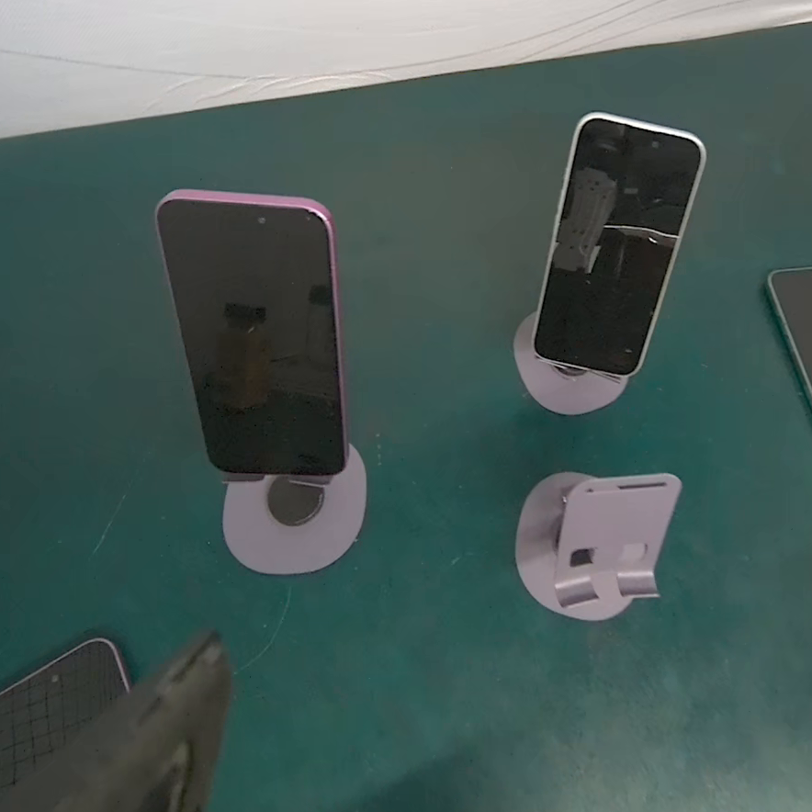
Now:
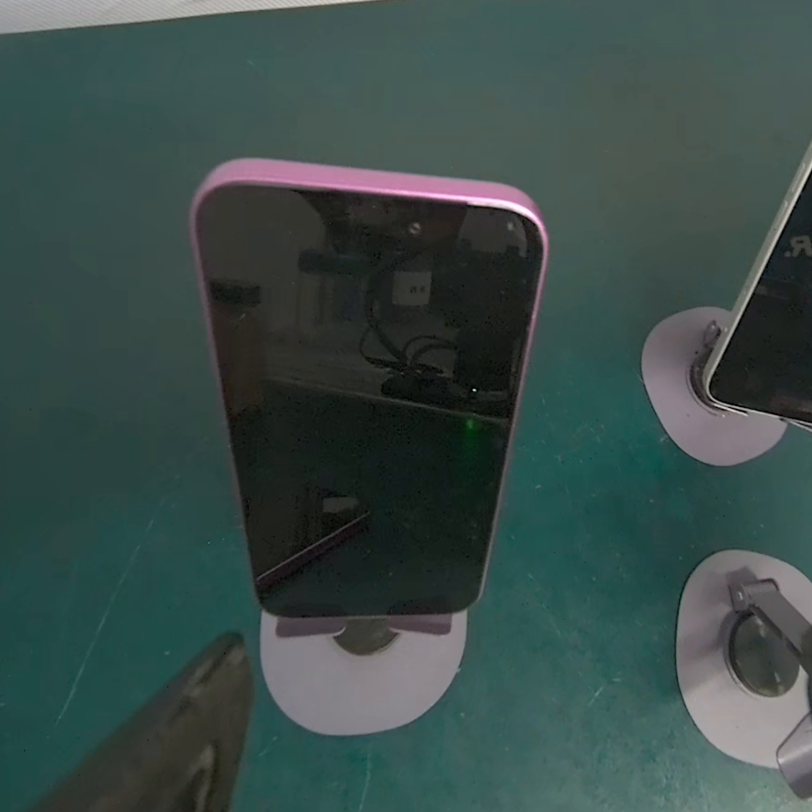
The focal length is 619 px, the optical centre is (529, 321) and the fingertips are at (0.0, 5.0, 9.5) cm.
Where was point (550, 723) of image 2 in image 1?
[418, 578]
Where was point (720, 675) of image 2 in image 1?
[547, 555]
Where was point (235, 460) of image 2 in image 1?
[196, 397]
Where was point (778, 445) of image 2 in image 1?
[616, 401]
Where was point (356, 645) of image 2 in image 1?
[285, 518]
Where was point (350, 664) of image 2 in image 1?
[280, 530]
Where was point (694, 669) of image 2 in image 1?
[528, 549]
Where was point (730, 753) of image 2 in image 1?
[549, 607]
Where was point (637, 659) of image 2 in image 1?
[487, 541]
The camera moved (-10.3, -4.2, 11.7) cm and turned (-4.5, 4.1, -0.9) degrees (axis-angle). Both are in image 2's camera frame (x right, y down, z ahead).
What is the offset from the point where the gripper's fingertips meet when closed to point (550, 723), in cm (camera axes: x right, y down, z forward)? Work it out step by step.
Match in image 1: (418, 578)
Lens distortion: small
With the camera's turn undone = (418, 578) rotated by (4.5, -4.1, 0.9) degrees = (372, 524)
Shift in y = 524 - 723 = -199 px
Pixels from centre = 524 - 321 = 203 px
Depth = (focal length · move down - pixels from centre · move ahead) / shift = (619 · (-4.2) - 203 · 11.7) / (-199) = (-2599.8 - 2375.1) / (-199) = -4974.9 / (-199) = 25.0 cm
Right of the camera ≈ 0.8 cm
Down from the camera ≈ 15.3 cm
Offset = (right, down, depth) - fingertips = (0.8, 15.3, 25.0) - (0.0, 5.0, 9.5) = (0.8, 10.3, 15.5) cm
Between the fingers? no
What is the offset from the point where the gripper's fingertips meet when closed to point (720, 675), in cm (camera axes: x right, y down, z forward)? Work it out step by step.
Match in image 1: (547, 555)
Lens distortion: small
With the camera's turn undone = (547, 555) rotated by (4.5, -4.1, 0.9) degrees = (500, 501)
Shift in x = 500 - 720 = -220 px
Pixels from centre = 500 - 529 = -29 px
Depth = (focal length · move right - pixels from centre · move ahead) / shift = (619 · (-10.3) - (-29) · 11.7) / (-220) = (-6375.7 - (-339.3)) / (-220) = -6036.4 / (-220) = 27.4 cm
Right of the camera ≈ 8.5 cm
Down from the camera ≈ 14.7 cm
Offset = (right, down, depth) - fingertips = (8.5, 14.7, 27.4) - (0.0, 5.0, 9.5) = (8.5, 9.7, 17.9) cm
Between the fingers? no
